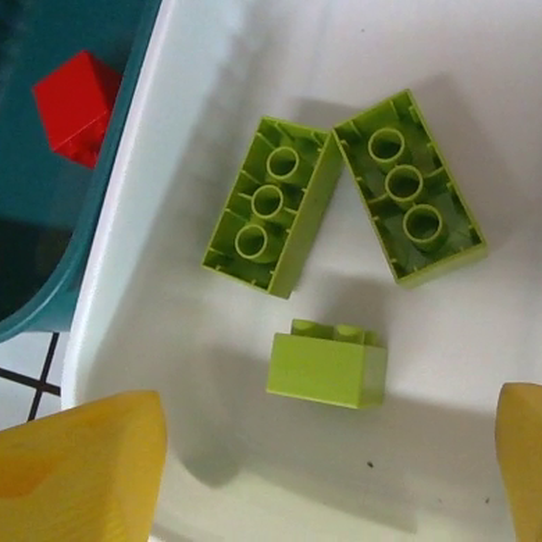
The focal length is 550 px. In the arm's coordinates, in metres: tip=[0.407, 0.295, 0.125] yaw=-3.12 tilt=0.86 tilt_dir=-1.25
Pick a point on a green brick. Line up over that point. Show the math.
Green brick: pixel (424, 225)
Where the gripper would land: (428, 413)
Offset right in the picture ≈ 0.007 m
Offset up in the picture ≈ 0.061 m
Picture right, in the arm's axes = (cos(yaw), sin(yaw)) = (cos(-3.12), sin(-3.12)) = (-1.000, -0.022)
Picture up, in the arm's axes = (-sin(yaw), cos(yaw)) = (0.022, -1.000)
Move = offset right × picture right + offset up × picture up = 0.007 × (-1.000, -0.022) + 0.061 × (0.022, -1.000) = (-0.006, -0.061) m
Goal = tip + move = (0.407, 0.295) + (-0.006, -0.061) = (0.401, 0.234) m
Length of the move = √((-0.006)² + (-0.061)²) = 0.061 m
Lined up before the move (within 0.02 m)? 0.061 ≥ 0.02, so no
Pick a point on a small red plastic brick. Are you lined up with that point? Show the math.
Small red plastic brick: pixel (75, 97)
Where the gripper would land: (428, 413)
Offset right in the picture ≈ -0.135 m
Offset up in the picture ≈ 0.133 m
Picture right, in the arm's axes = (cos(yaw), sin(yaw)) = (cos(-3.12), sin(-3.12)) = (-1.000, -0.022)
Picture up, in the arm's axes = (-sin(yaw), cos(yaw)) = (0.022, -1.000)
Move = offset right × picture right + offset up × picture up = -0.135 × (-1.000, -0.022) + 0.133 × (0.022, -1.000) = (0.138, -0.130) m
Goal = tip + move = (0.407, 0.295) + (0.138, -0.130) = (0.545, 0.165) m
Length of the move = √(0.138² + (-0.130)²) = 0.190 m
Lined up (within 0.02 m)? 0.190 ≥ 0.02, so no
